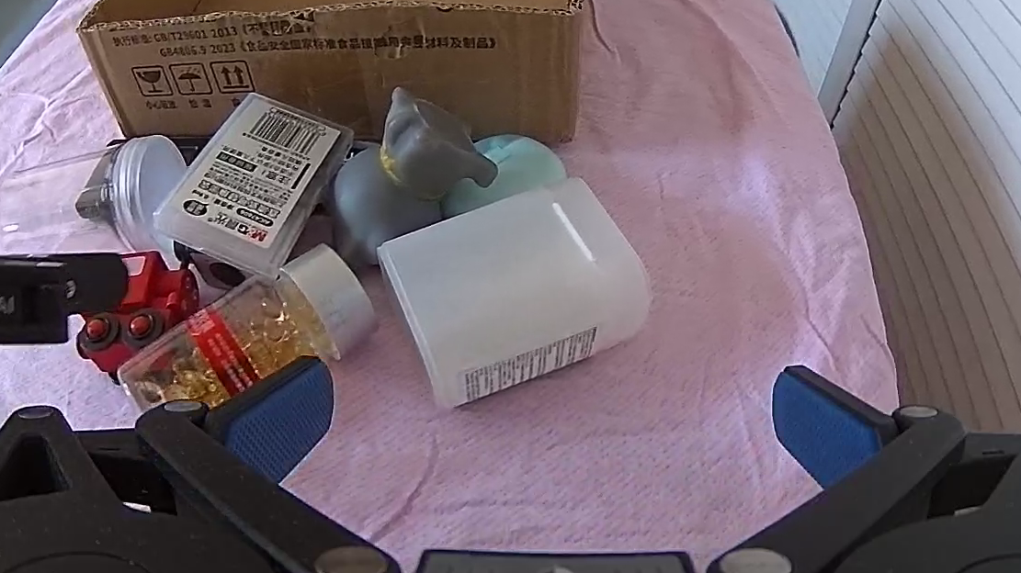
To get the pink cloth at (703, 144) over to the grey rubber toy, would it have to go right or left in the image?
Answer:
left
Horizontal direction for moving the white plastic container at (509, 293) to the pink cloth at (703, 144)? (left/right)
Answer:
right
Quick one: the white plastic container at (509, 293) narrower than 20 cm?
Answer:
yes
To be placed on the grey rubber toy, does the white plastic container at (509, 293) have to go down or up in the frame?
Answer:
up
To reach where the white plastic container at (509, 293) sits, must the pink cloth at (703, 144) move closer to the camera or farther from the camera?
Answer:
closer
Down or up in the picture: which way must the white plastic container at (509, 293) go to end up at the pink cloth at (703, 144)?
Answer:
up
